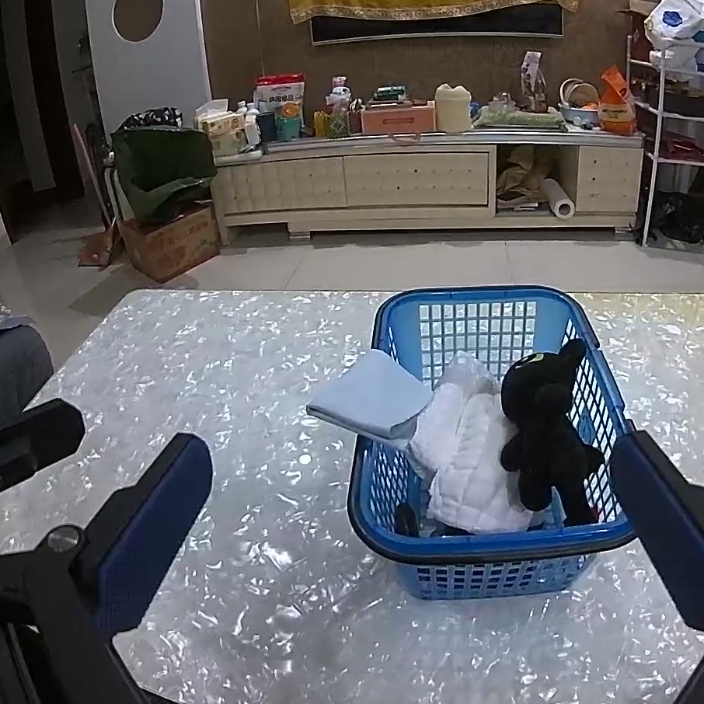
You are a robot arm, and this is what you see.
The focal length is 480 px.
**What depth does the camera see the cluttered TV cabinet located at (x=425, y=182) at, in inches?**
69.0 inches

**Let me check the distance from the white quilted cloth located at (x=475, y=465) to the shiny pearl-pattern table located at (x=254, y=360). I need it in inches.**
13.2 inches

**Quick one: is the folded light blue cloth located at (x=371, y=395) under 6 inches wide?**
yes

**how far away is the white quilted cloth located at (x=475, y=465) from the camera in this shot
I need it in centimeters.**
34.2 centimeters

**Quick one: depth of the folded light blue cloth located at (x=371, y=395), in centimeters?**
30.9 centimeters

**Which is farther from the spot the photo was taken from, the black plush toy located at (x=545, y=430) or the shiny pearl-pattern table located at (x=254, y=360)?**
the shiny pearl-pattern table

